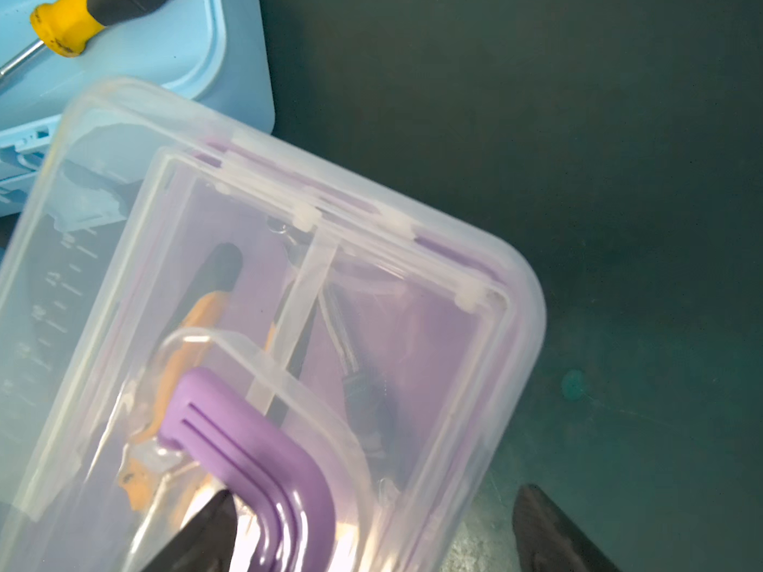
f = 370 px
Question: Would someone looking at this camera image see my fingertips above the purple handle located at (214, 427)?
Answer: No.

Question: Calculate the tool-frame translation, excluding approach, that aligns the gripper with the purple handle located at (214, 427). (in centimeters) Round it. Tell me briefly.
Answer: You'd move 4cm to the left and 2cm up.

